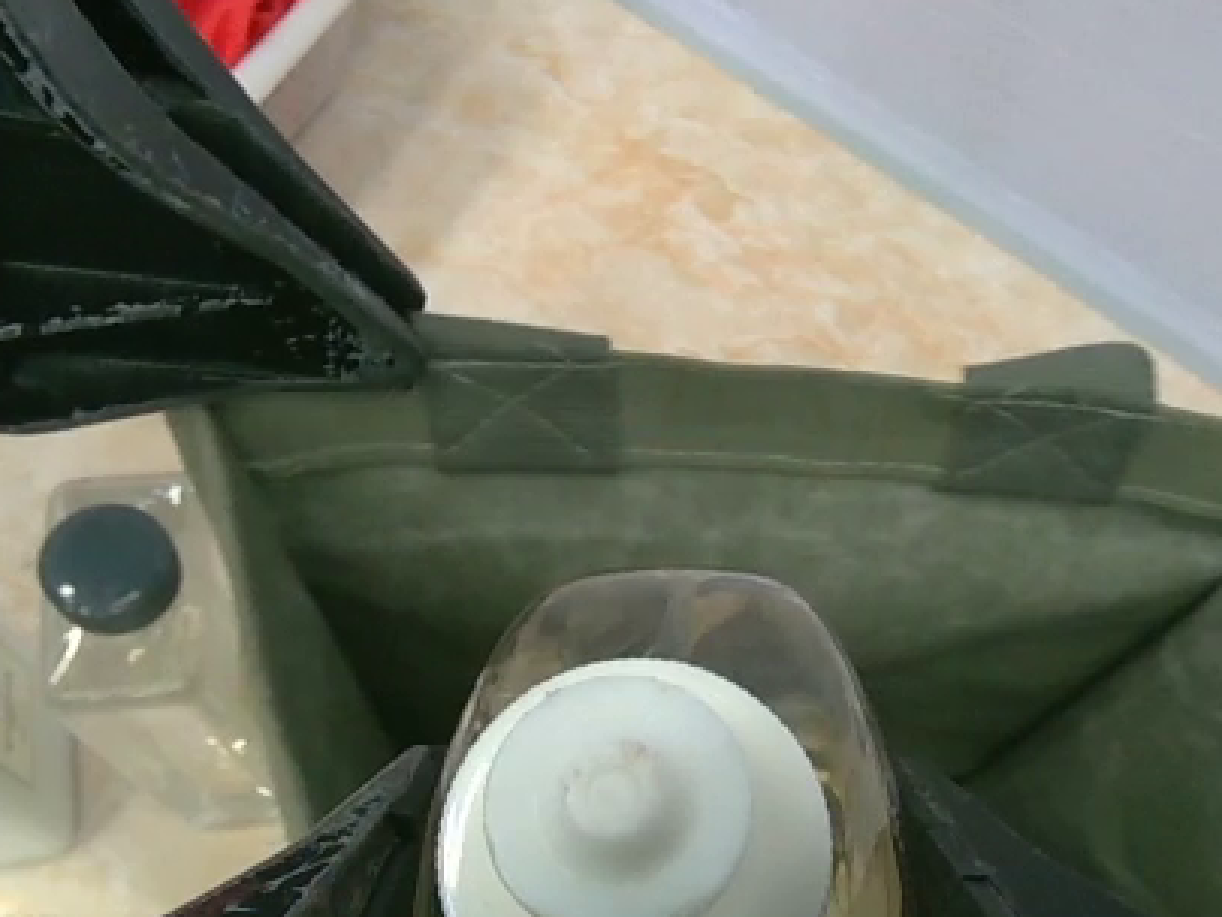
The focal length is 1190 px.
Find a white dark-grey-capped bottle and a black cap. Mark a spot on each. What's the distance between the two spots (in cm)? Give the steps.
White dark-grey-capped bottle: at (143, 622), depth ~ 32.6 cm
Black cap: at (110, 562), depth ~ 32.1 cm
Gap in the image plane ~ 1.8 cm
Depth gap = 32.6 - 32.1 = 0.5 cm
Distance = sqrt(gap in the image plane**2 + depth gap**2) = sqrt(1.8**2 + 0.5**2) = 1.9 cm
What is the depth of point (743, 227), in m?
0.623
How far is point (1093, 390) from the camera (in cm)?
24.6
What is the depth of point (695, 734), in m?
0.096
